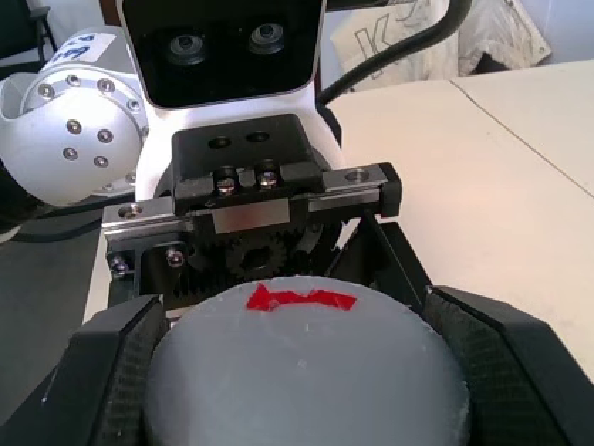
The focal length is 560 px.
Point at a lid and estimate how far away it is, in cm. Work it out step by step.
Pixel: (307, 396)
Endpoints: (147, 417), (465, 417)
Span in pixels = 465 - 147 = 318 px
True span ≈ 4.3 cm
Depth = focal length · true span / span in pixels = 560 · 4.3 / 318 = 7.6 cm
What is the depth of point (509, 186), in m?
0.47
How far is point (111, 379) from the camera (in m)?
0.07
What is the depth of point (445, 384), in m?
0.08
